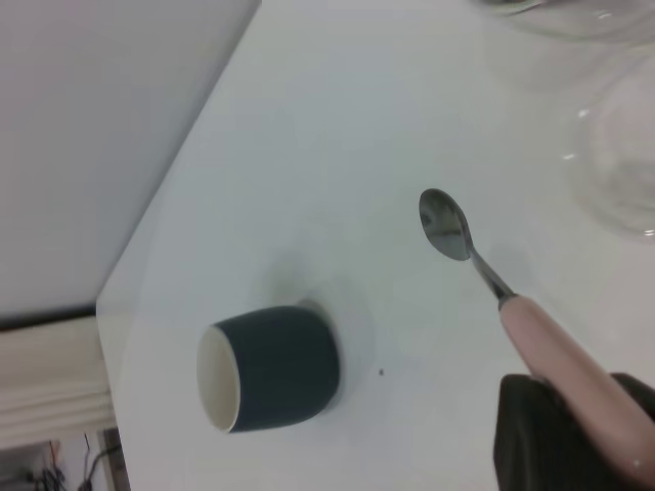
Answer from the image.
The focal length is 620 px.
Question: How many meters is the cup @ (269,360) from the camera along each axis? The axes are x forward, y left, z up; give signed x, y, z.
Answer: 0.439, 0.037, -0.077

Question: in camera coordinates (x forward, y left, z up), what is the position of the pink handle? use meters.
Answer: 0.116, -0.054, -0.031

